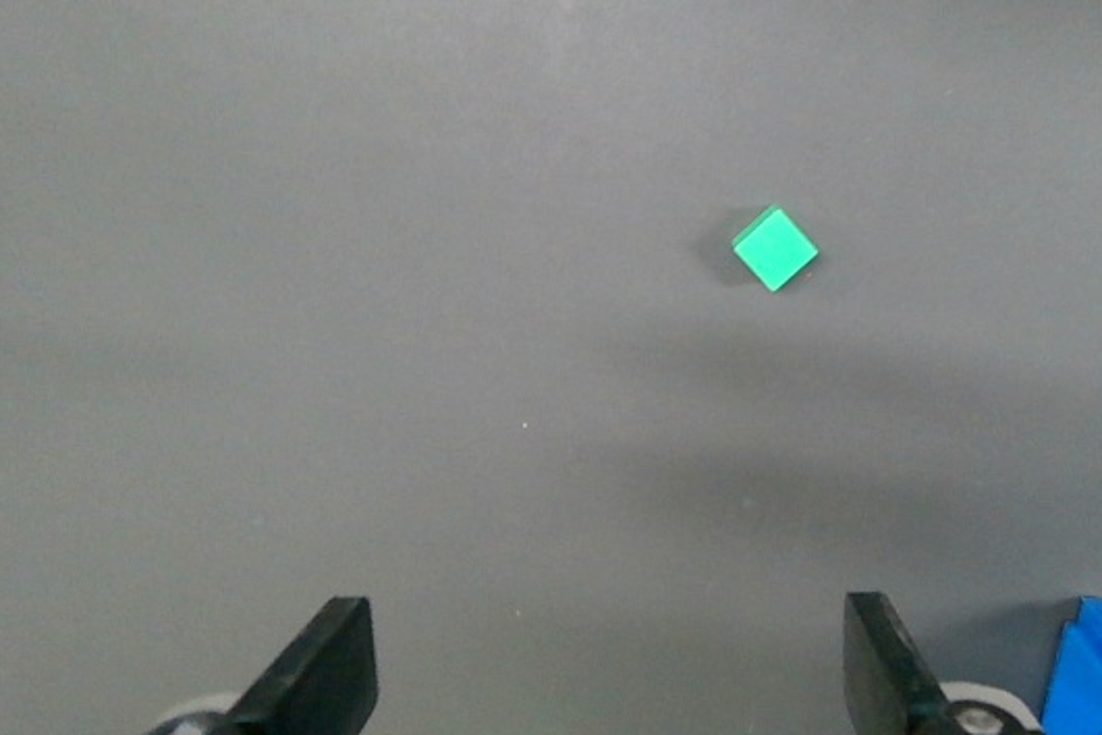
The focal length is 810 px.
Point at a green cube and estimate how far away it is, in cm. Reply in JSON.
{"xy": [773, 246], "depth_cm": 48.4}
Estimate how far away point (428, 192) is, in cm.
49.6
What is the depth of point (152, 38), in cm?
47.5
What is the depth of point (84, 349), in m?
0.525
